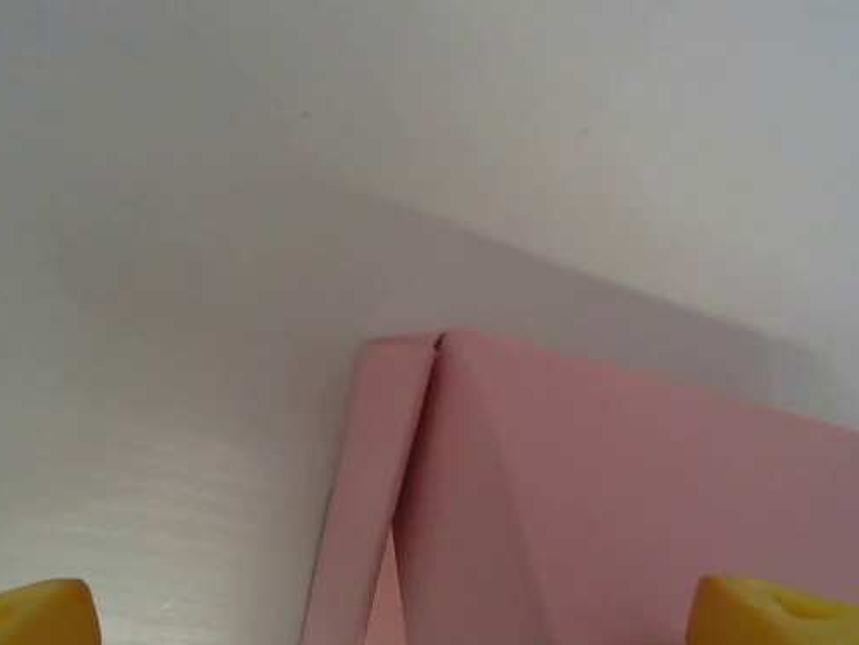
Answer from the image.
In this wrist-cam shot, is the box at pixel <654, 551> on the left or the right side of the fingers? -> Right
